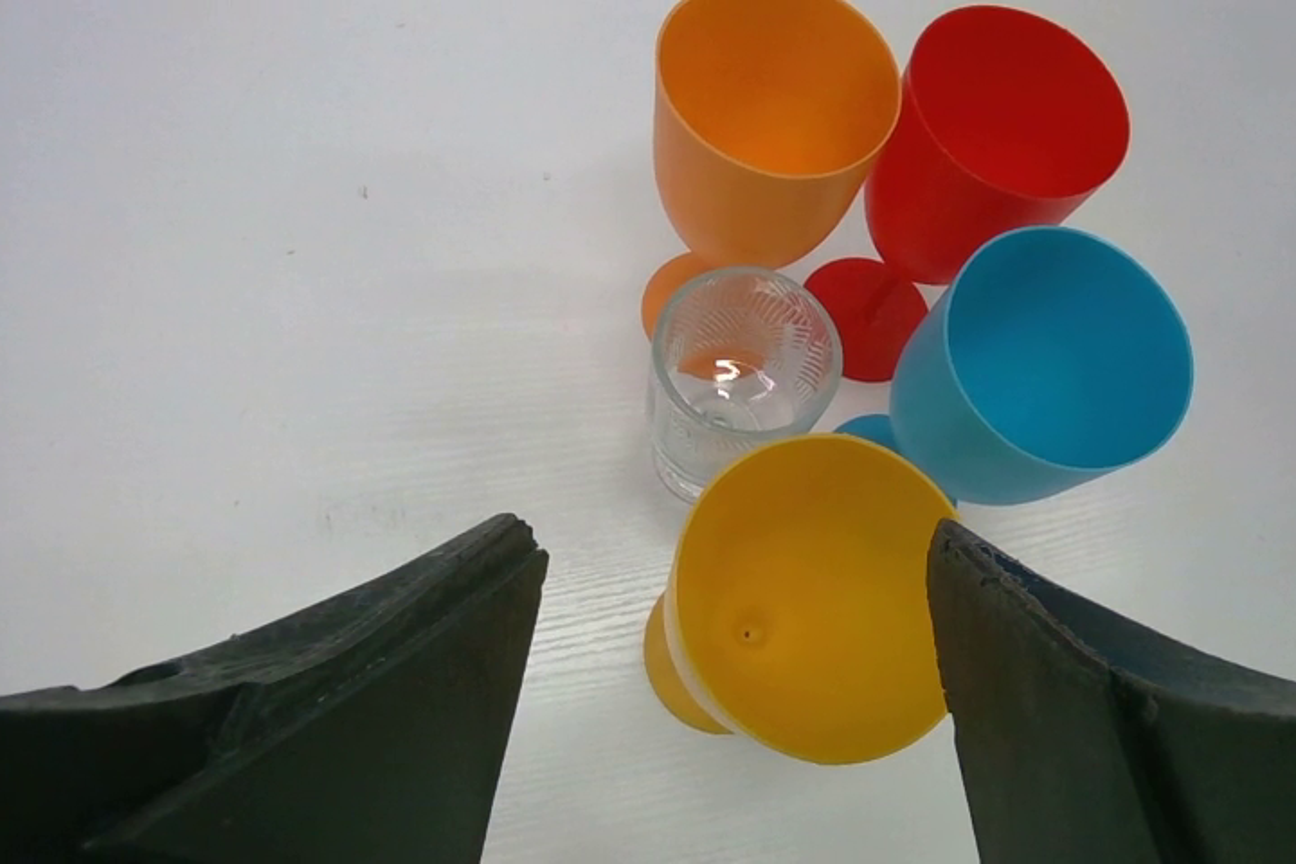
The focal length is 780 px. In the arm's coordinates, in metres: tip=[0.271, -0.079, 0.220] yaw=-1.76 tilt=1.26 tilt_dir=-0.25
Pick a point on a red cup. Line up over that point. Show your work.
Red cup: at (1010, 135)
Spot straight below the gripper: (696, 589)
Error right in the picture ≈ 0.119 m
Error up in the picture ≈ 0.183 m
Picture right, in the arm's axes = (cos(yaw), sin(yaw)) = (cos(-1.76), sin(-1.76)) = (-0.188, -0.982)
Picture up, in the arm's axes = (-sin(yaw), cos(yaw)) = (0.982, -0.188)
Move = error right × picture right + error up × picture up = 0.119 × (-0.188, -0.982) + 0.183 × (0.982, -0.188) = (0.157, -0.151) m
Goal = tip + move = (0.271, -0.079) + (0.157, -0.151) = (0.428, -0.230) m
Length of the move = √(0.157² + (-0.151)²) = 0.218 m
Already lined up (within 0.02 m)? 0.218 ≥ 0.02, so no
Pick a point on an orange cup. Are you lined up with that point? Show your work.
Orange cup: at (778, 103)
Spot straight below the gripper: (696, 589)
Error right in the picture ≈ 0.028 m
Error up in the picture ≈ 0.195 m
Picture right, in the arm's axes = (cos(yaw), sin(yaw)) = (cos(-1.76), sin(-1.76)) = (-0.188, -0.982)
Picture up, in the arm's axes = (-sin(yaw), cos(yaw)) = (0.982, -0.188)
Move = error right × picture right + error up × picture up = 0.028 × (-0.188, -0.982) + 0.195 × (0.982, -0.188) = (0.186, -0.064) m
Goal = tip + move = (0.271, -0.079) + (0.186, -0.064) = (0.457, -0.143) m
Length of the move = √(0.186² + (-0.064)²) = 0.197 m
Lined up (within 0.02 m)? 0.197 ≥ 0.02, so no
